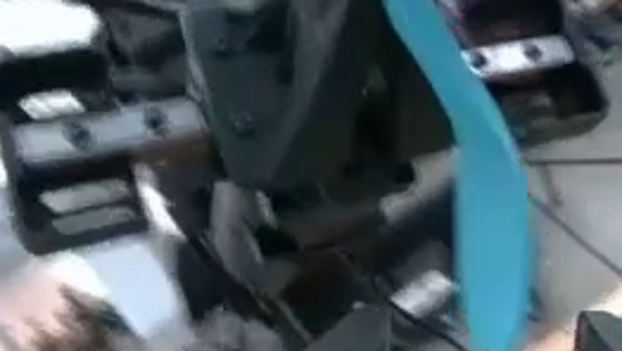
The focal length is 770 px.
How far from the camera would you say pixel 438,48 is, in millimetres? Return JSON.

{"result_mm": 166}

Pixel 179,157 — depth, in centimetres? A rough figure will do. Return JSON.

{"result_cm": 22}

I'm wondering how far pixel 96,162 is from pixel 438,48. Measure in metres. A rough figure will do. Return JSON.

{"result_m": 0.10}

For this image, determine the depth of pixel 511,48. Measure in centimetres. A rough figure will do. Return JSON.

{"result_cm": 25}

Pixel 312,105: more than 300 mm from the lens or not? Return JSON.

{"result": false}

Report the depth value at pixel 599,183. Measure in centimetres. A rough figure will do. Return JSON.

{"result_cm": 427}

